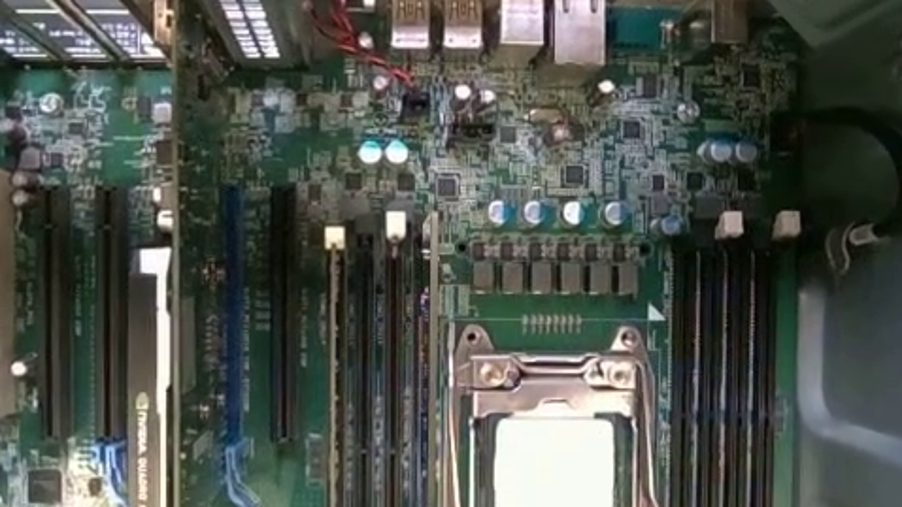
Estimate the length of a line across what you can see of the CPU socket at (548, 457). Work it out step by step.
Physical span ≈ 7.3 cm
Endpoints: (450, 456), (652, 459)
Apparent span = √((652 − 450)² + (459 − 456)²) = 202 px
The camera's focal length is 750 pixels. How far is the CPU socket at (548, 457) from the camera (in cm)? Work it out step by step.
Distance = focal length × physical span / apparent span = 750 × 7.3 / 202 = 27.1 cm
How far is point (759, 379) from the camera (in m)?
0.27
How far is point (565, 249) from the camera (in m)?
0.27
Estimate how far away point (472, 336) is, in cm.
26.7
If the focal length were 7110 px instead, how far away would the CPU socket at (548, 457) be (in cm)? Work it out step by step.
Distance = focal length × physical span / apparent span = 7110 × 7.3 / 202 = 256.9 cm
